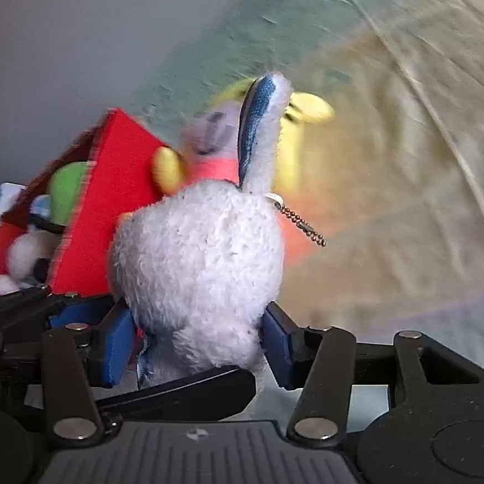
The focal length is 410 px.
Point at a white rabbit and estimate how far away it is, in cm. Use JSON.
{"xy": [197, 259], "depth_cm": 11.4}
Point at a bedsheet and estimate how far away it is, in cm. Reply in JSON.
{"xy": [470, 185], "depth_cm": 20.9}
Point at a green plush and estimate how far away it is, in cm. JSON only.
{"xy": [65, 182], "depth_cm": 32.7}
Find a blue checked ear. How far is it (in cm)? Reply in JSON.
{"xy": [253, 134], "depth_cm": 12.2}
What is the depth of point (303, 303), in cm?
26.2
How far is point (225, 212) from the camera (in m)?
0.12
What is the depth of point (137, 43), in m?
0.73
